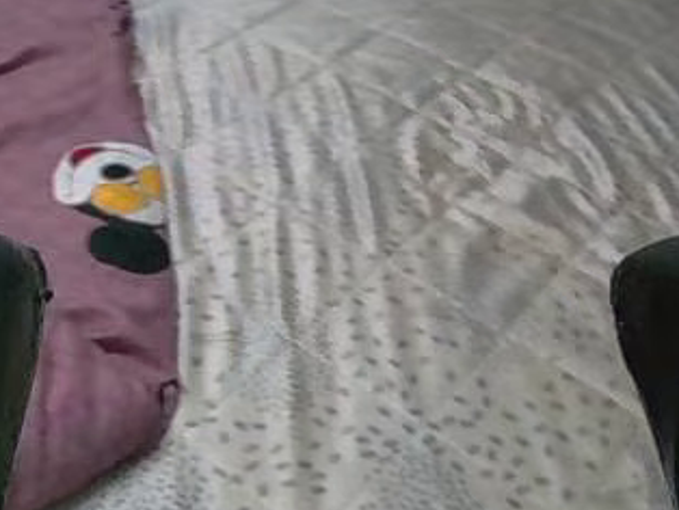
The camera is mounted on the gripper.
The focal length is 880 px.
1. Camera distance of the spot at pixel <72, 392>? Report lengths in centimetres.
44.0 cm.
2. Which of these two is further from the camera: the spot at pixel <31, 91>, the spot at pixel <539, 428>?
The spot at pixel <31, 91>.
3. how far away is the spot at pixel <617, 310> from the camera in this shot
Report lengths in centimetres.
11.0 cm.
4. Camera distance of the spot at pixel <643, 96>? Report lengths in centimetres.
86.1 cm.
5. what depth is the spot at pixel <571, 413> at
Report lengths in centimetres.
55.5 cm.
6. does the camera sit more than 37 cm from the spot at pixel <442, 206>
Yep.
